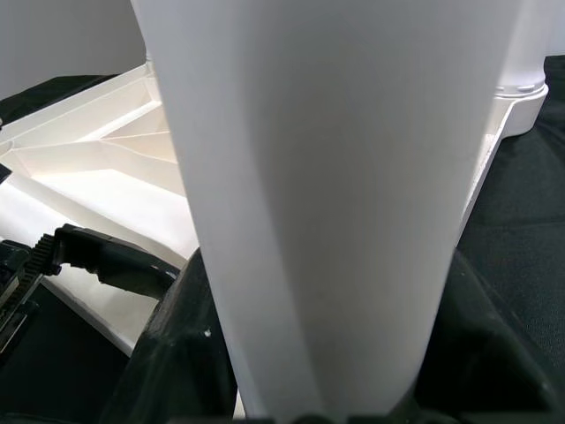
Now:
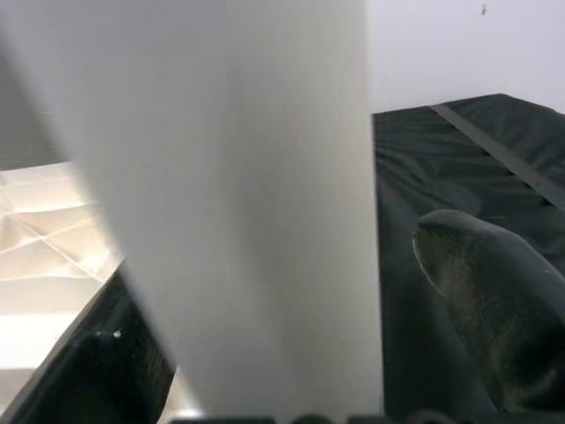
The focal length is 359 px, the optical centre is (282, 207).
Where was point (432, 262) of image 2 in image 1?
on the gripper
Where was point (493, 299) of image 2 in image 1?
on the gripper
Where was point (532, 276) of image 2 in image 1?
on the gripper
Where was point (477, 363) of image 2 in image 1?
on the gripper
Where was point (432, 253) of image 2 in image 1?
on the gripper
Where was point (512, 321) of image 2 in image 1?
on the gripper
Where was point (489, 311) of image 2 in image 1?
on the gripper
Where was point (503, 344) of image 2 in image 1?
on the gripper
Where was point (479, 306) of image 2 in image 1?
on the gripper
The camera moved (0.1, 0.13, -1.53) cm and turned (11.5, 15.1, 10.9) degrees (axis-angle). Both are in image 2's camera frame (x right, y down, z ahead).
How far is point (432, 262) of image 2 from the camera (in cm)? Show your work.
Same point in image 1: it moves with the camera, so can't triangulate
Estimated depth ≈ 8.2 cm
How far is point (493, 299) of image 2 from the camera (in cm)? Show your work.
Same point in image 1: it moves with the camera, so can't triangulate
Estimated depth ≈ 6.9 cm
